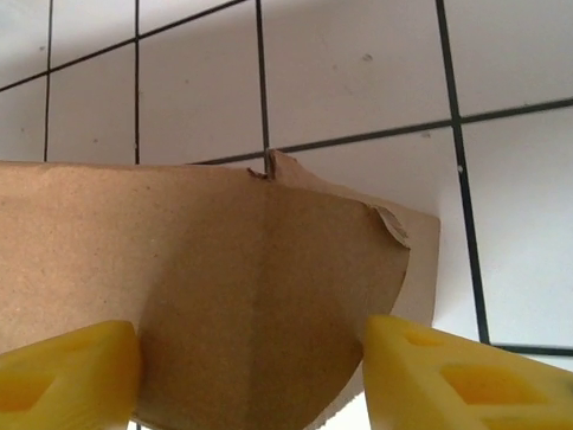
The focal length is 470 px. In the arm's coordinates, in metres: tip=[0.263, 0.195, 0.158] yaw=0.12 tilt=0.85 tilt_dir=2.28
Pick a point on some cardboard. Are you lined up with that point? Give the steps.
Cardboard: at (250, 277)
Where the gripper would land if lowered straight down: (245, 343)
Error right in the picture: about 0.009 m
Error up in the picture: about 0.013 m
Picture right, in the arm's axes = (cos(yaw), sin(yaw)) = (cos(0.12), sin(0.12)) = (0.993, 0.120)
Picture up, in the arm's axes = (-sin(yaw), cos(yaw)) = (-0.120, 0.993)
Move = error right * picture right + error up * picture up = 0.009 * (0.993, 0.120) + 0.013 * (-0.120, 0.993) = (0.007, 0.014) m
New position = tip + move = (0.263, 0.195) + (0.007, 0.014) = (0.270, 0.209) m
Length of the move = sqrt(0.007^2 + 0.014^2) = 0.016 m
Lined up (within 0.02 m)? 0.016 < 0.02, so yes
